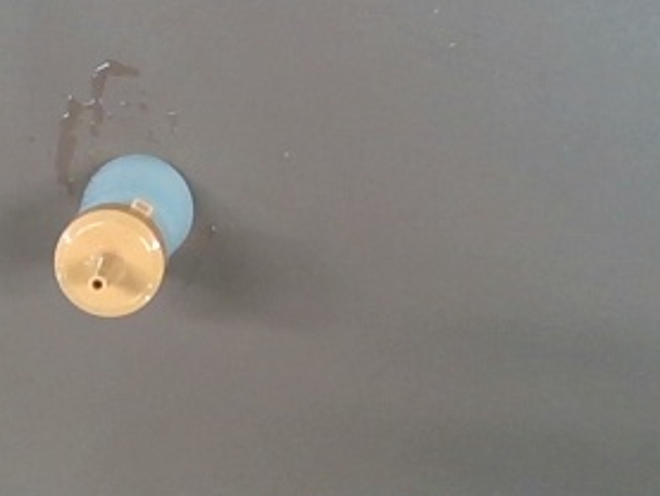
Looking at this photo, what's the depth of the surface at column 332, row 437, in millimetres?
Roughly 632 millimetres.
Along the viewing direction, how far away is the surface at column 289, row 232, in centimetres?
Roughly 60 centimetres.
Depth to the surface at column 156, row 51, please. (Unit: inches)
Roughly 22 inches.
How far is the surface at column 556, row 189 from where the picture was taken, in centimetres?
Roughly 61 centimetres.
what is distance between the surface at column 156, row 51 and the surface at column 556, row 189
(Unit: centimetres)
Roughly 27 centimetres.
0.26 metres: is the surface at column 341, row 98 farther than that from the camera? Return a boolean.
True
